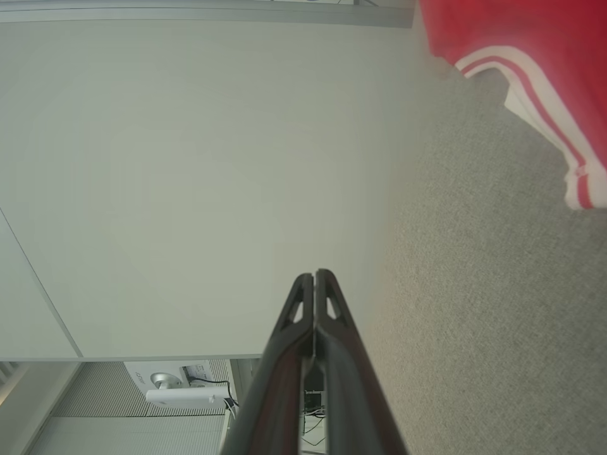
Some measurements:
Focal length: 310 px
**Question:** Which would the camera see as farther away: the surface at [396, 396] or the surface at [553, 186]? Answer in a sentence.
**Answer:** The surface at [396, 396], it's more distant.

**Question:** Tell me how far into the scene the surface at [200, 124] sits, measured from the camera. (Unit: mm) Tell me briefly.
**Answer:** 647 mm from the camera.

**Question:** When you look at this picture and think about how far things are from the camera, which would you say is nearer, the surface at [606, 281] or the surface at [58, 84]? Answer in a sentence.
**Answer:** The closer one is the surface at [606, 281].

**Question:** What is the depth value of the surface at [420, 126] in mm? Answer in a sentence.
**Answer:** I'd estimate 306 mm.

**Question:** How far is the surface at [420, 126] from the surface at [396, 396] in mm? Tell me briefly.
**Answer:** Around 311 mm, point to point.

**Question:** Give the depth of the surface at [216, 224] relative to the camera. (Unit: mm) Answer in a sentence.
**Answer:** Its depth is about 761 mm.

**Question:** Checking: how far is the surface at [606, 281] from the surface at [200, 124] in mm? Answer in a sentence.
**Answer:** My estimate is 669 mm.

